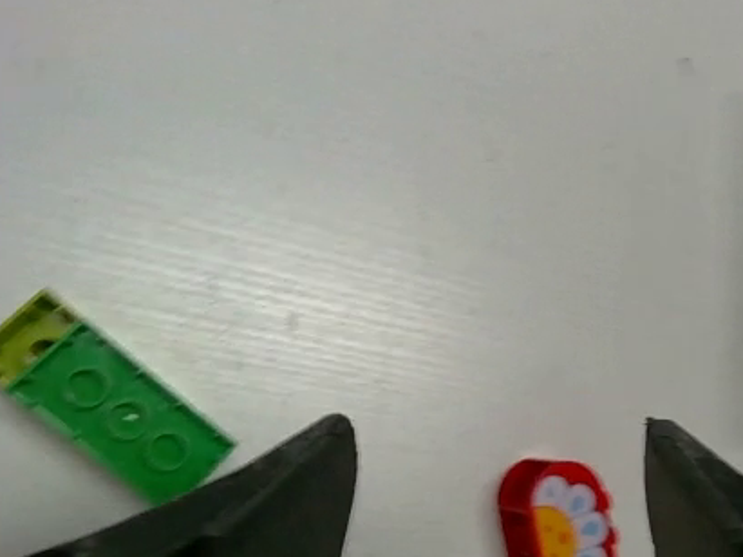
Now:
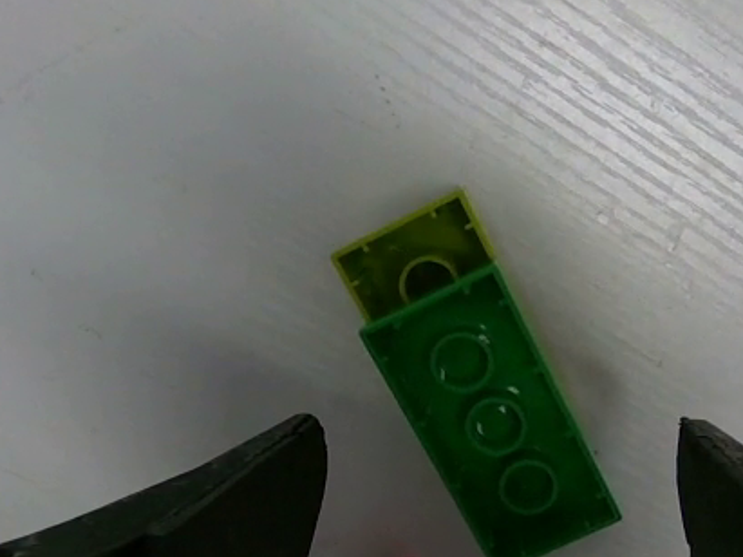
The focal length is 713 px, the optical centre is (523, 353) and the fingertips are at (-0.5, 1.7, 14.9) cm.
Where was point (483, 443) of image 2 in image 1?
[123, 433]
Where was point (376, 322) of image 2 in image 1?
[17, 378]
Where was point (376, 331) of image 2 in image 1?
[19, 383]
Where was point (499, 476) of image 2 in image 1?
[145, 450]
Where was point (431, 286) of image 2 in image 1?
[46, 347]
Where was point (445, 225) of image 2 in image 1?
[43, 314]
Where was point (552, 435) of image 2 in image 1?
[170, 412]
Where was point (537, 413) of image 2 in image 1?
[154, 402]
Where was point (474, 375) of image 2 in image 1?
[98, 393]
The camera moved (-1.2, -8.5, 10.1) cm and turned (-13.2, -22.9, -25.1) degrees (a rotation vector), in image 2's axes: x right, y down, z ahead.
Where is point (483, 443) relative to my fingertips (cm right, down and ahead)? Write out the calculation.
Same point in image 1: (123, 433)
Lens distortion: small
Corrected for the turn = (123, 433) rotated by (13.2, 22.9, 25.1) degrees = (469, 170)
Disparity in y = 170 - 443 = -273 px
Pixels from centre = 170 - 353 = -183 px
Depth = (focal length * move down - pixels from centre * move ahead) / disparity = (713 * (-8.5) - (-183) * 10.1) / (-273) = (-6060.5 - (-1848.3)) / (-273) = -4212.2 / (-273) = 15.4 cm
Right of the camera = (x - centre x) * depth / focal length = (483 - 523) * 15.4 / 713 = -0.9 cm
Down from the camera = (y - centre y) * depth / focal length = (443 - 353) * 15.4 / 713 = 1.9 cm
From the fingertips = (right, down, depth) - fingertips = (-0.9, 1.9, 15.4) - (-0.5, 1.7, 14.9) = (-0.4, 0.2, 0.5) cm
Would closing now pinch that exact spot? yes
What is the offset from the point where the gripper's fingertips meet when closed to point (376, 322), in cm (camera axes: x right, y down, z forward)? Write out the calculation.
Same point in image 1: (17, 378)
Lens distortion: small
Corrected for the turn = (17, 378) rotated by (13.2, 22.9, 25.1) degrees = (410, 89)
Disparity in y = 89 - 322 = -233 px
Pixels from centre = 89 - 353 = -264 px
Depth = (focal length * move down - pixels from centre * move ahead) / disparity = (713 * (-8.5) - (-264) * 10.1) / (-233) = (-6060.5 - (-2666.4)) / (-233) = -3394.1 / (-233) = 14.6 cm
Right of the camera = (x - centre x) * depth / focal length = (376 - 523) * 14.6 / 713 = -3.0 cm
Down from the camera = (y - centre y) * depth / focal length = (322 - 353) * 14.6 / 713 = -0.6 cm
From the fingertips = (right, down, depth) - fingertips = (-3.0, -0.6, 14.6) - (-0.5, 1.7, 14.9) = (-2.5, -2.3, -0.3) cm
Would closing now pinch that exact spot? no
